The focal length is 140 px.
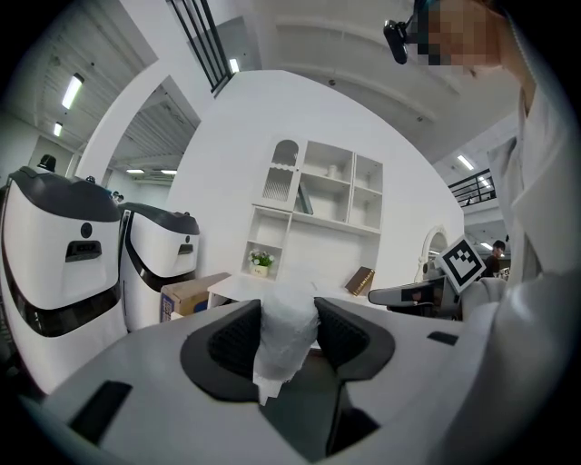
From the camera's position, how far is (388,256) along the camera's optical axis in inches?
45.48

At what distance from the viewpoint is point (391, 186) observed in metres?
1.23

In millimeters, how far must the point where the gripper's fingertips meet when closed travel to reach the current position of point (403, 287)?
188

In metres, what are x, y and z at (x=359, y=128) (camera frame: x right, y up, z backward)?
(0.850, 1.251, -1.298)

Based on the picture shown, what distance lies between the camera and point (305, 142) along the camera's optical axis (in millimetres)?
989

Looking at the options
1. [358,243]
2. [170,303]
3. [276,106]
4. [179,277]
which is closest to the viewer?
[170,303]

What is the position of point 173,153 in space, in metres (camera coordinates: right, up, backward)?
(-2.856, 1.987, -2.518)

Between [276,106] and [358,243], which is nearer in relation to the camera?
[358,243]

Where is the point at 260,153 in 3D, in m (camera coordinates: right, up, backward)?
(-0.291, 0.809, -1.258)

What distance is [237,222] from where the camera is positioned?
119.4 cm

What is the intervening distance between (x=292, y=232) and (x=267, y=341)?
1084 mm

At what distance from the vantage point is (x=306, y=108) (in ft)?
4.34

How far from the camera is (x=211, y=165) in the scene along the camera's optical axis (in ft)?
4.14

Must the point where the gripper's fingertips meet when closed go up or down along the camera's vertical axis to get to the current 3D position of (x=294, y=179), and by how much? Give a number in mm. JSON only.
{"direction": "up", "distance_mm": 442}

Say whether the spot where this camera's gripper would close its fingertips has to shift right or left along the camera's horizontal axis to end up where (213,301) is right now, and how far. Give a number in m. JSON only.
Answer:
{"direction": "left", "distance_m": 0.377}

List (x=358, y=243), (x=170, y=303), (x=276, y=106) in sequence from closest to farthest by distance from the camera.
(x=170, y=303) → (x=358, y=243) → (x=276, y=106)

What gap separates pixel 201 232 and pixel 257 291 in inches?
35.66

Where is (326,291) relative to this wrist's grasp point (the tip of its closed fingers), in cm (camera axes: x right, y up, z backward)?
(26.3, -37.7, -82.0)

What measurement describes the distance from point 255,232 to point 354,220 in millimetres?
886

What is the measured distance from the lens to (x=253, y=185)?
1.22 metres

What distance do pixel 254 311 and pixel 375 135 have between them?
2032 mm

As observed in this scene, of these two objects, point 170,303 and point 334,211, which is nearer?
point 170,303

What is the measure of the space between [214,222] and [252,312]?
130.2 cm

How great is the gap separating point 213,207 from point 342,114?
6.059 feet

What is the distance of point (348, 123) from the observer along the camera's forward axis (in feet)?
4.27

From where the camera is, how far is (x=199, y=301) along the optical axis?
611 mm

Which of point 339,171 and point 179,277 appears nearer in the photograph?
point 179,277
